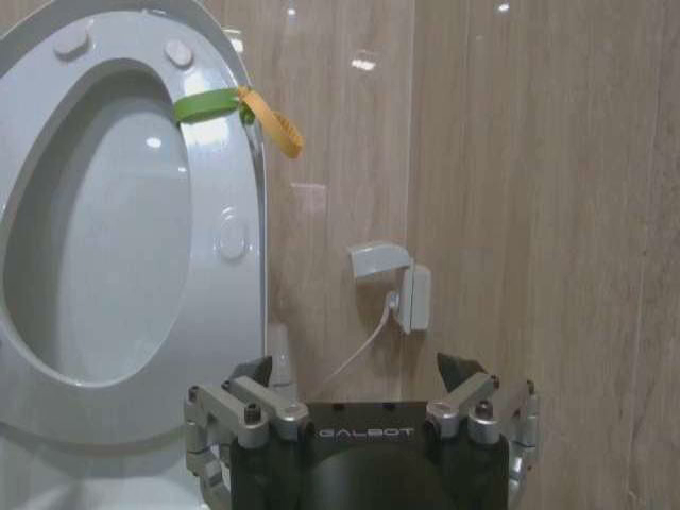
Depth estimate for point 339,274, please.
About 77cm.
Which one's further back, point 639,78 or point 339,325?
Point 339,325 is deeper.
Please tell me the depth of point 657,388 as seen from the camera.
28cm.
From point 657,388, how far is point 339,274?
I'd say 56cm.
